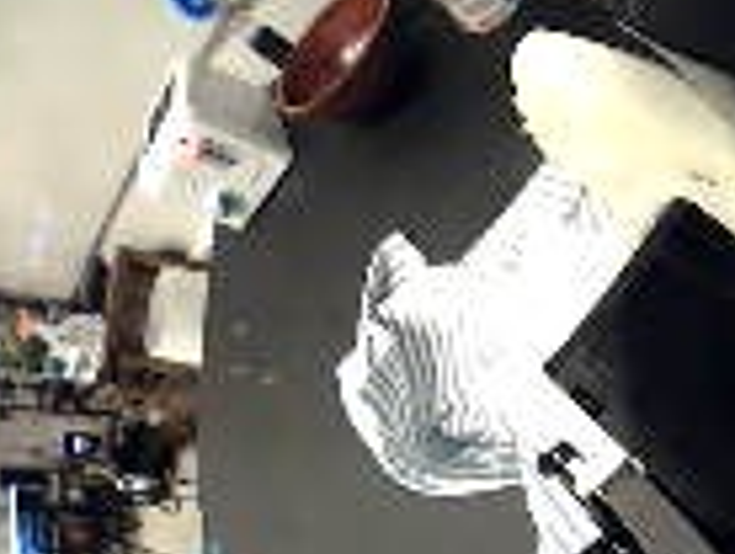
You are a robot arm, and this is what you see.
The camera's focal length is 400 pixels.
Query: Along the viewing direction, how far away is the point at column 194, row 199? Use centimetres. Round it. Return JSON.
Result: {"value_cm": 59}
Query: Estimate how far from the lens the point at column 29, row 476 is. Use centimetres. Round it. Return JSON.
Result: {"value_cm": 337}
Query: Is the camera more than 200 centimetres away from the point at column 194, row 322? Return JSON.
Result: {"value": false}
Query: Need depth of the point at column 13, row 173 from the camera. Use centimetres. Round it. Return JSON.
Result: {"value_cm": 92}
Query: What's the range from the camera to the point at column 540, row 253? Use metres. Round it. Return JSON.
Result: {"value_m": 0.26}
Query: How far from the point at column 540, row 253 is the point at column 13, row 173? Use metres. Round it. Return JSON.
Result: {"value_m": 1.33}
